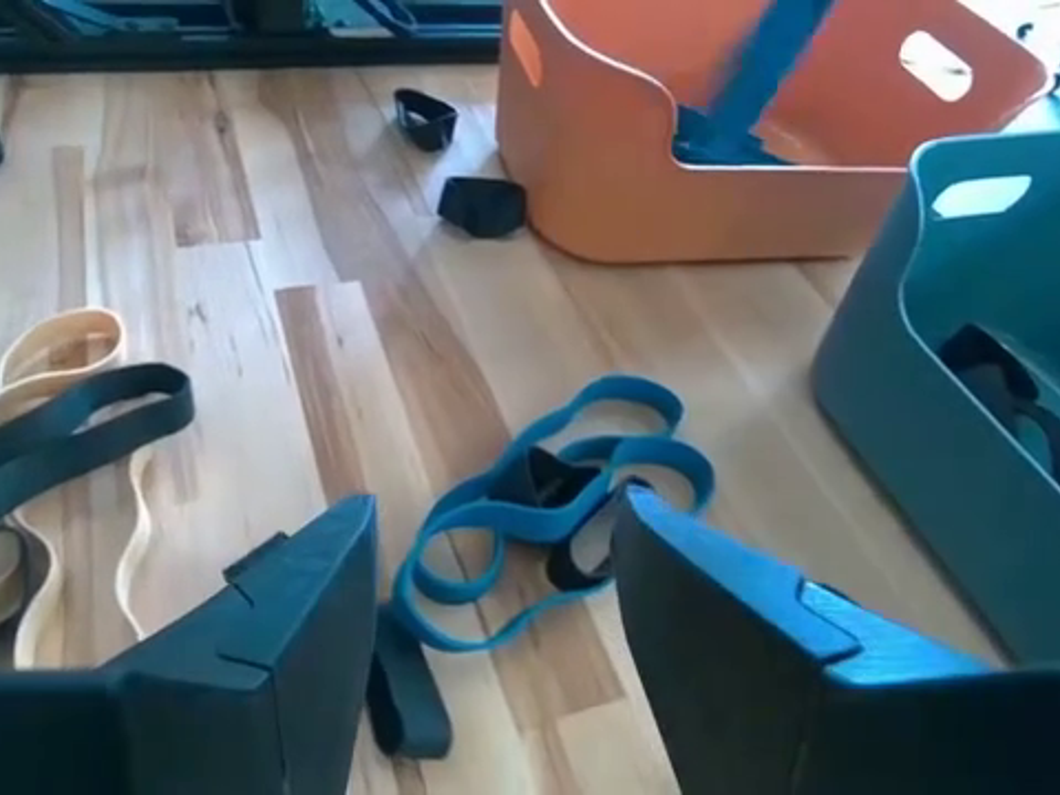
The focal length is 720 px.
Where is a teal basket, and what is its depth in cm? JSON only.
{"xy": [1001, 252], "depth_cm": 36.9}
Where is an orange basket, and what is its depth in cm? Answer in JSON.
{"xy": [603, 142], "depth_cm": 33.9}
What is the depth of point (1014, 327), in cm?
39.6
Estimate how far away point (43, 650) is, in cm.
23.9
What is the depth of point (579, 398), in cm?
32.9
